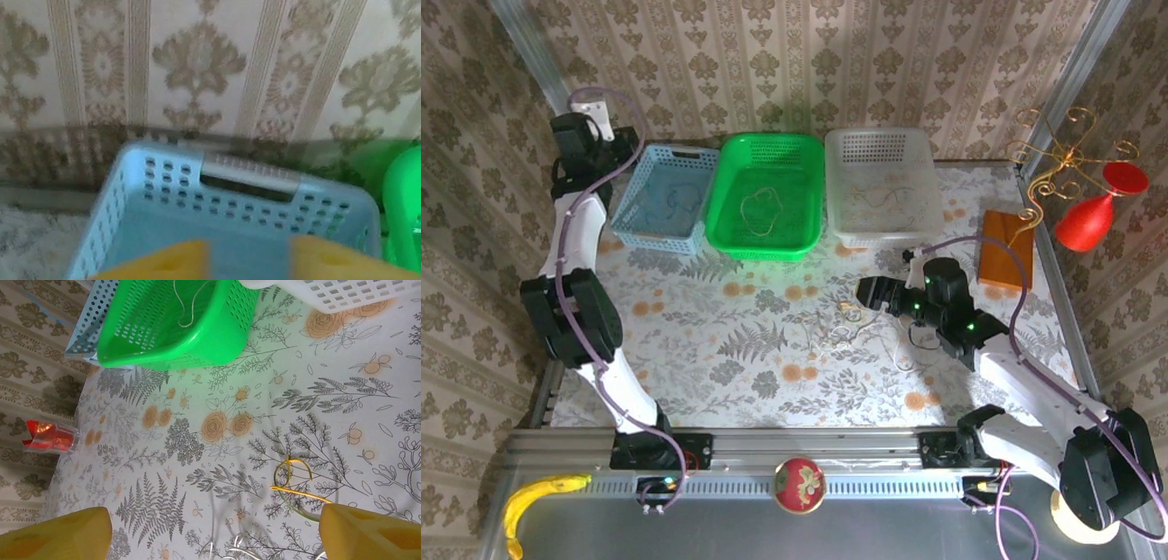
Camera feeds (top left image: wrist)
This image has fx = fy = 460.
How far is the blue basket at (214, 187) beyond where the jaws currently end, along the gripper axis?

24.6 centimeters.

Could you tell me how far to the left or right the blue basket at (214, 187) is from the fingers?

2.6 centimeters left.

